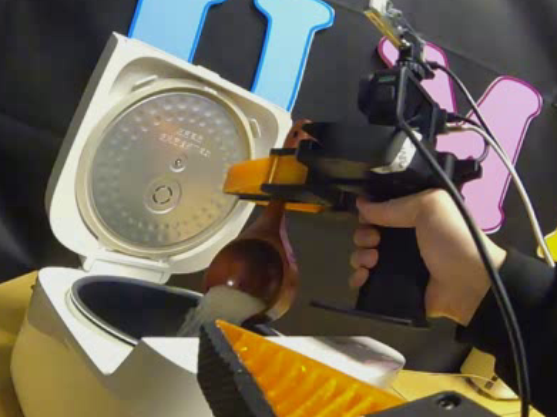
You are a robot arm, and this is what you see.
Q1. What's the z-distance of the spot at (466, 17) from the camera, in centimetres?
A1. 70.9

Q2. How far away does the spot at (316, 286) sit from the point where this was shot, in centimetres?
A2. 79.6

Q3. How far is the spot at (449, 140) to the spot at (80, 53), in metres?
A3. 0.628

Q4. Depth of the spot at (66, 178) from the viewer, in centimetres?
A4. 36.8

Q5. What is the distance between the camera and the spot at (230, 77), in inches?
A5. 26.0

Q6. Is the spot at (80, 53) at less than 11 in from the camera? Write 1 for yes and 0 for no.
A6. 0

